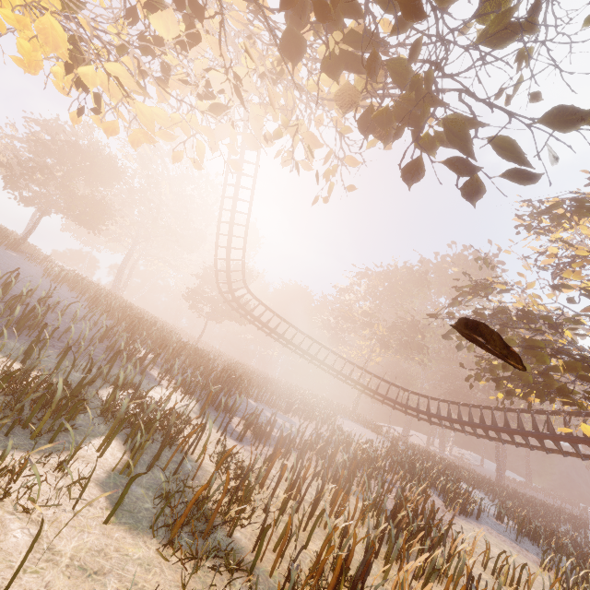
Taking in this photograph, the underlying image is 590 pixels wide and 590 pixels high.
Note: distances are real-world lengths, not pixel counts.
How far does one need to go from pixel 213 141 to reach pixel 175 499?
24.0 ft

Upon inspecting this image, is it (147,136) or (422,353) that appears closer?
(147,136)

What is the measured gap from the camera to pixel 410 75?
134 inches

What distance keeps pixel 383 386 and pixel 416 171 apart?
180 ft

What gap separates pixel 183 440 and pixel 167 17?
7259 mm

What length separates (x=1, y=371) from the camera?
20.4ft

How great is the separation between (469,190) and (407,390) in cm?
2598

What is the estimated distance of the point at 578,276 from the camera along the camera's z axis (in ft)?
43.4

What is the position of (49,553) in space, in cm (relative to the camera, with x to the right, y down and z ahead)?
(-287, 302, 344)

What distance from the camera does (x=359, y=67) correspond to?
3459 mm

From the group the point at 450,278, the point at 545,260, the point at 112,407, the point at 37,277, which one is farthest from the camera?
the point at 450,278

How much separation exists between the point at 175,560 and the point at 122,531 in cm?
87

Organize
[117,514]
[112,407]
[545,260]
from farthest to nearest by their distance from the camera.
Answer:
[545,260] → [112,407] → [117,514]

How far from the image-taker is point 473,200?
123 inches

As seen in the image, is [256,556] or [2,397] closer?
[256,556]

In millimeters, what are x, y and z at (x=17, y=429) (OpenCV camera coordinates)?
(-4769, 2309, 5078)

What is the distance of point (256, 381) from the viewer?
26.6m

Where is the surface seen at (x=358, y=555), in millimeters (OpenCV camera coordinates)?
(1460, 6021, 6820)

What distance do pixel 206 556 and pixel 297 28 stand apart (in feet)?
26.2

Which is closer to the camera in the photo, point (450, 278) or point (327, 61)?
point (327, 61)

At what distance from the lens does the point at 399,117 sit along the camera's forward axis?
333 cm

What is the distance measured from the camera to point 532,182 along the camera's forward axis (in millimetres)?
3094

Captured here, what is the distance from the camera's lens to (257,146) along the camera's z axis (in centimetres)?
541
